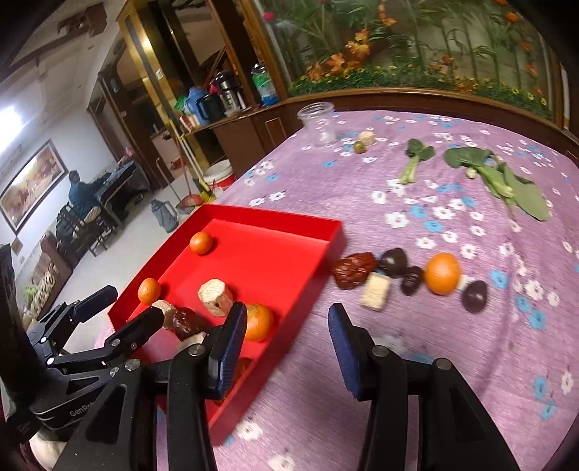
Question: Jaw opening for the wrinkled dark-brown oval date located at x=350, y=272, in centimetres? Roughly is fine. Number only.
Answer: 3

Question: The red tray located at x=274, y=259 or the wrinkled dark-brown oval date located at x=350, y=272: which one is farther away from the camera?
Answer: red tray

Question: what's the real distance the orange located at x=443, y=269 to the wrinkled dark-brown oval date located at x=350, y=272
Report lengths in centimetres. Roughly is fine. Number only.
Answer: 8

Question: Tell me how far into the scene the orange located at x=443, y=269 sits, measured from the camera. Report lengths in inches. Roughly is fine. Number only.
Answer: 6

